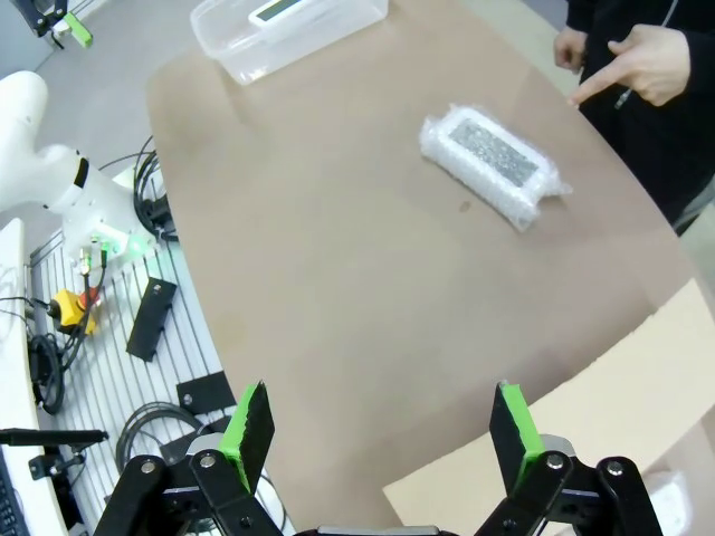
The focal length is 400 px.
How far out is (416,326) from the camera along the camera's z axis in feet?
1.472

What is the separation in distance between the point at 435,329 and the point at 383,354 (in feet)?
0.208

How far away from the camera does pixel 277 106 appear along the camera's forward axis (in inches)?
23.02

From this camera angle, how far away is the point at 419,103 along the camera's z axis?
0.539 meters

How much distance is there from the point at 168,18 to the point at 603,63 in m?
2.866

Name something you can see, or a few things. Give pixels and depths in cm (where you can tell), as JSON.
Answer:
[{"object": "bubble-wrapped clock", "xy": [491, 163], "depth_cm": 43.8}, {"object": "bare clock", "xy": [280, 8]}]

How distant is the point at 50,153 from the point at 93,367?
16.50 inches

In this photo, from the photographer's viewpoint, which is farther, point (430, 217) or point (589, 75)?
point (589, 75)

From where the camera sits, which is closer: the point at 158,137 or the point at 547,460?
the point at 547,460

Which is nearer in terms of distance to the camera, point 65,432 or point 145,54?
point 65,432

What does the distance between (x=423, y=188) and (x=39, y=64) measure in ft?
13.416

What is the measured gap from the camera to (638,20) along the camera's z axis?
1.270 ft

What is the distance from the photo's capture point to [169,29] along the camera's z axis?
2.164 m

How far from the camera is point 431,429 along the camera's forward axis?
0.412 metres

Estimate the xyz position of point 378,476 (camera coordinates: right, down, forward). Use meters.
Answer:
(0.023, 0.216, 0.406)

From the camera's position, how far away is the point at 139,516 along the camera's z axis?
7.4 centimetres

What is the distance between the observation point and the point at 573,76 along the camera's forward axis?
4.692 feet

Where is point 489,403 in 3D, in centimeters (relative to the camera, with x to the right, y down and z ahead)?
(14.3, 13.6, 40.8)
